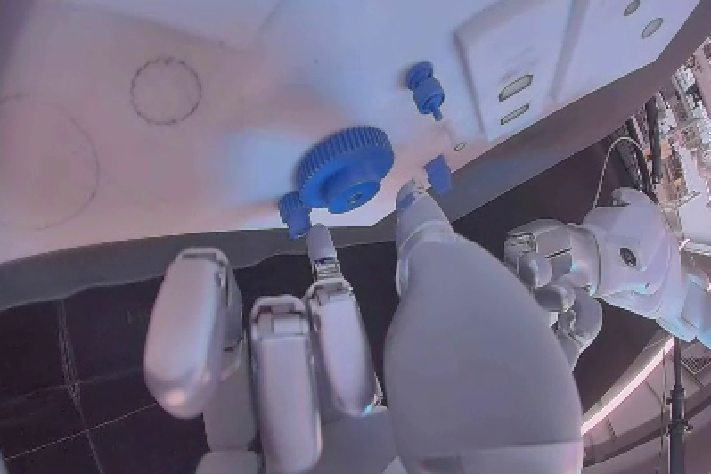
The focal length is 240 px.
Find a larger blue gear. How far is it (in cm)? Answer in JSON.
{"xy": [344, 171], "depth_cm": 12.5}
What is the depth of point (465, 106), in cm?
13.9
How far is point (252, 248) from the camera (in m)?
0.20
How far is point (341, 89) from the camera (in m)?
0.09
